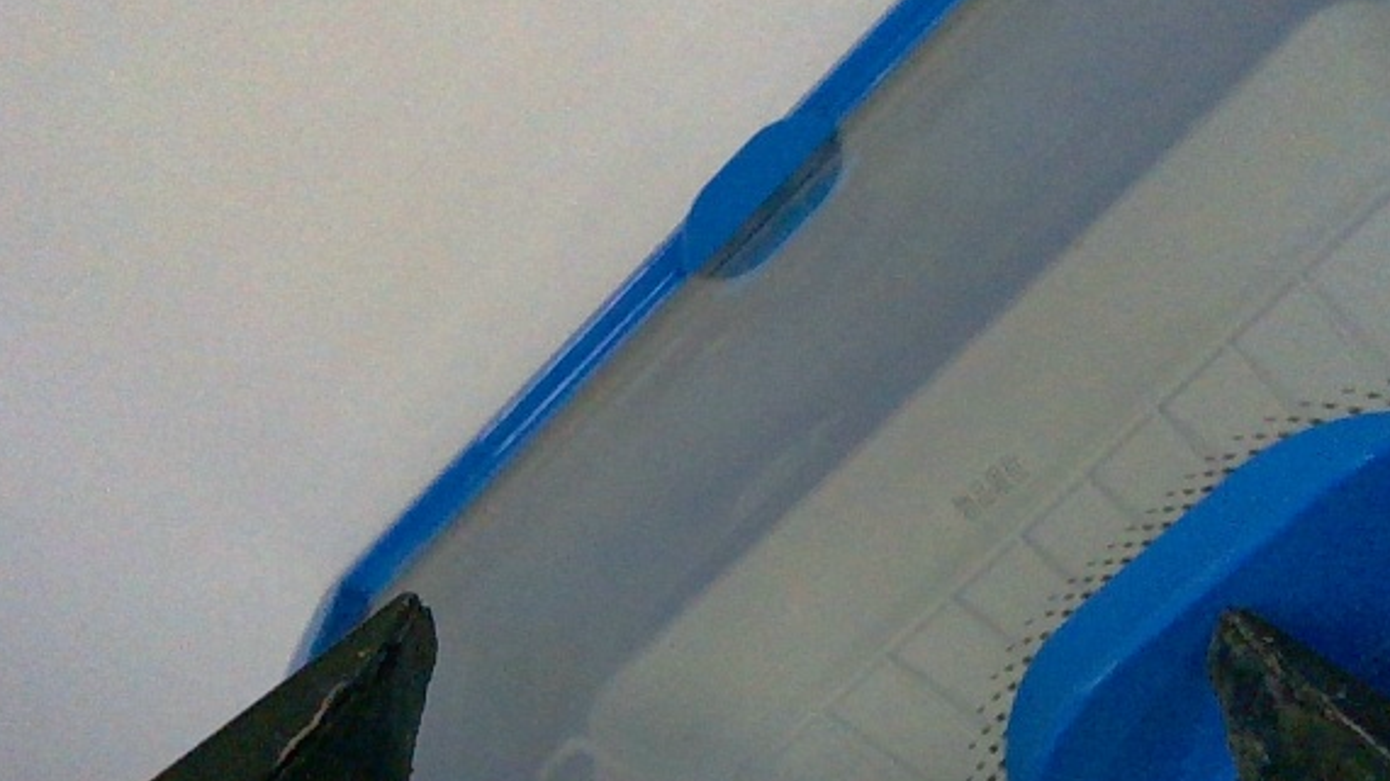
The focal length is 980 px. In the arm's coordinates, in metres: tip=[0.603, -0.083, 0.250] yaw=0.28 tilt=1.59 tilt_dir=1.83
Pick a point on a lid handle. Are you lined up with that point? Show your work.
Lid handle: at (1147, 658)
Going straight down, the gripper lands at: (979, 769)
Error right in the image ≈ 0.025 m
Error up in the image ≈ -0.004 m
Image right, in the arm's axes = (cos(yaw), sin(yaw)) = (cos(0.28), sin(0.28)) = (0.961, 0.276)
Image up, in the arm's axes = (-sin(yaw), cos(yaw)) = (-0.276, 0.961)
Move = error right · image right + error up · image up = 0.025 · (0.961, 0.276) + (-0.004) · (-0.276, 0.961) = (0.025, 0.003) m
New position = tip + move = (0.603, -0.083) + (0.025, 0.003) = (0.628, -0.080) m
Length of the move = √(0.025² + 0.003²) = 0.025 m
Lined up (within 0.02 m)? 0.025 ≥ 0.02, so no
